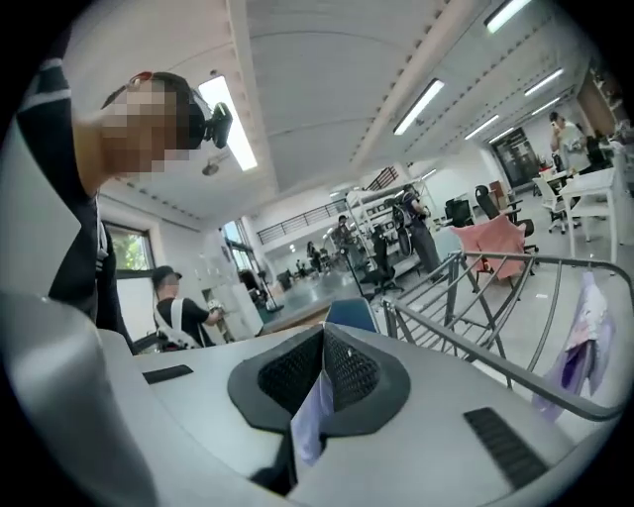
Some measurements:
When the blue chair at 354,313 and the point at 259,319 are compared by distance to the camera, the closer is the blue chair at 354,313.
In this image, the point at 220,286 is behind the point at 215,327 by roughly 0.3 m.
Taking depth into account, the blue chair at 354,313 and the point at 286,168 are 2.7 m apart.
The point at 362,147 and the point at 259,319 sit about 4.2 m from each other.
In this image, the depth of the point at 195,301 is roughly 1.5 m.
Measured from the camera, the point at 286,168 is 2.6 m away.
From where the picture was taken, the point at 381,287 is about 2.5 m away.
